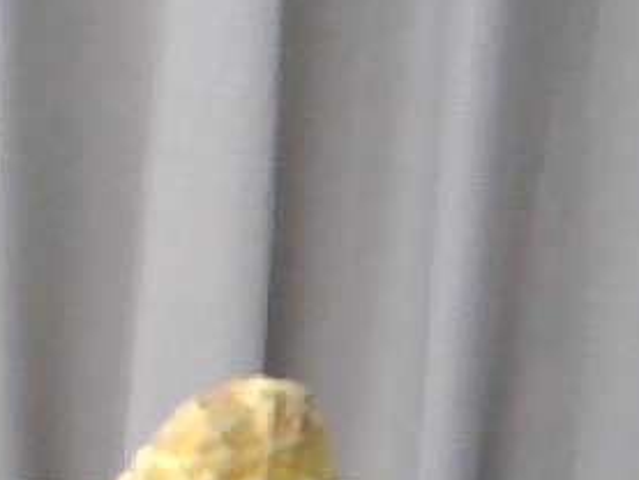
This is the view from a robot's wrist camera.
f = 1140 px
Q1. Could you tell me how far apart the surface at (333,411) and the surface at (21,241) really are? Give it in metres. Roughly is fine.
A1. 0.21 m.

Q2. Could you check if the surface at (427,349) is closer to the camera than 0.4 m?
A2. No.

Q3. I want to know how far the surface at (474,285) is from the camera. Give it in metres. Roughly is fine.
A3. 0.64 m.

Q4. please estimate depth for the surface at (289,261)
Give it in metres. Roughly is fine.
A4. 0.66 m.

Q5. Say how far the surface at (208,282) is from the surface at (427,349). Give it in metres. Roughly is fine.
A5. 0.13 m.

